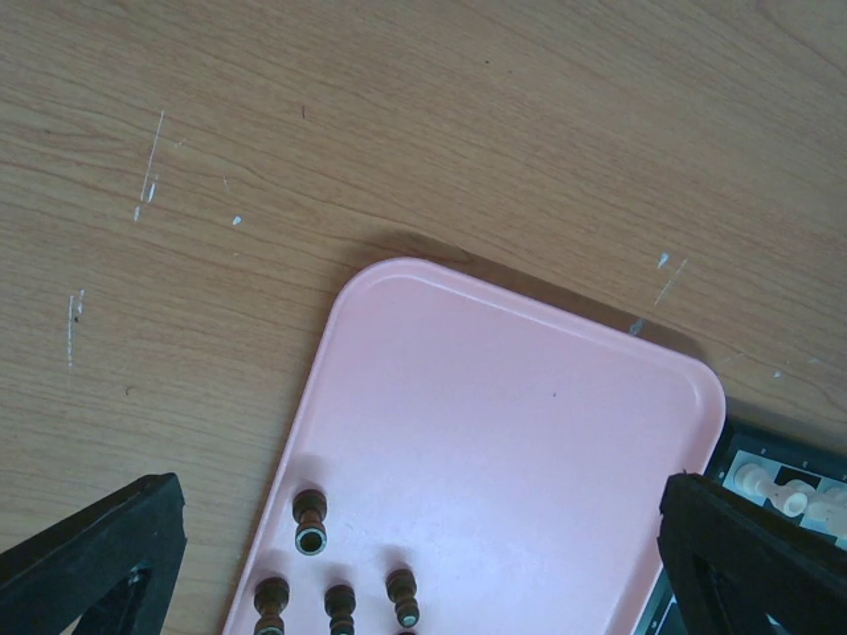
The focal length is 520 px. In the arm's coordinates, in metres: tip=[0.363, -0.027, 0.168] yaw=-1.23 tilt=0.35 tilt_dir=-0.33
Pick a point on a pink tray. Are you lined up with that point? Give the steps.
Pink tray: at (490, 437)
Where the gripper would land: (349, 343)
Offset right in the picture ~ 0.070 m
Offset up in the picture ~ -0.053 m
Picture right, in the arm's axes = (cos(yaw), sin(yaw)) = (cos(-1.23), sin(-1.23)) = (0.334, -0.942)
Picture up, in the arm's axes = (-sin(yaw), cos(yaw)) = (0.942, 0.334)
Move = offset right * picture right + offset up * picture up = 0.070 * (0.334, -0.942) + (-0.053) * (0.942, 0.334) = (-0.027, -0.084) m
Goal = tip + move = (0.363, -0.027) + (-0.027, -0.084) = (0.336, -0.111) m
Distance to move = sqrt((-0.027)**2 + (-0.084)**2) = 0.088 m
Lined up (within 0.02 m)? 0.088 >= 0.02, so no
